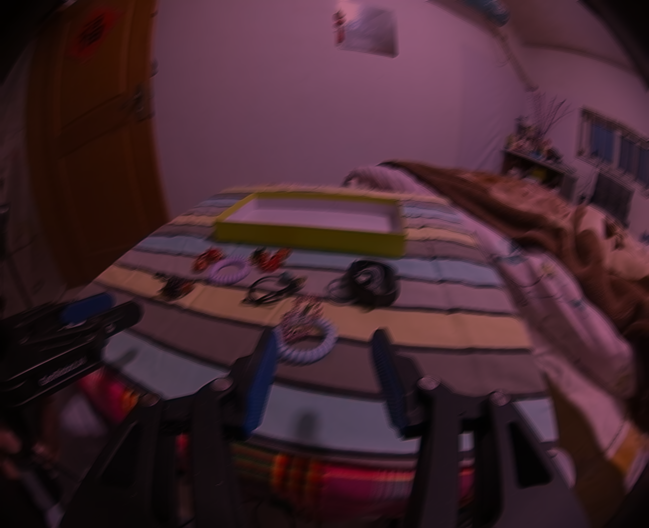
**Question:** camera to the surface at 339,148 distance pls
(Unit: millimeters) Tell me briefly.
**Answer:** 1402 millimetres from the camera.

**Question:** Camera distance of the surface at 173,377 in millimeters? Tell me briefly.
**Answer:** About 164 millimetres from the camera.

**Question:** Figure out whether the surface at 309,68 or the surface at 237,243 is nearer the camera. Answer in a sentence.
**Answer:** That's the surface at 237,243.

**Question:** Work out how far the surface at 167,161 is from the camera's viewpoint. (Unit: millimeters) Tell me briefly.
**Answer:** Roughly 1147 millimetres from the viewpoint.

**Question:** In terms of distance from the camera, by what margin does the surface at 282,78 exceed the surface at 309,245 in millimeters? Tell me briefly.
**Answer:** Roughly 742 millimetres.

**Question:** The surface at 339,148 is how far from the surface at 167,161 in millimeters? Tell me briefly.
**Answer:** Just about 1045 millimetres.

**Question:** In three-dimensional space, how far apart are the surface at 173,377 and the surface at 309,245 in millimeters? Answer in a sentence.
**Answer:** It comes to 234 millimetres.

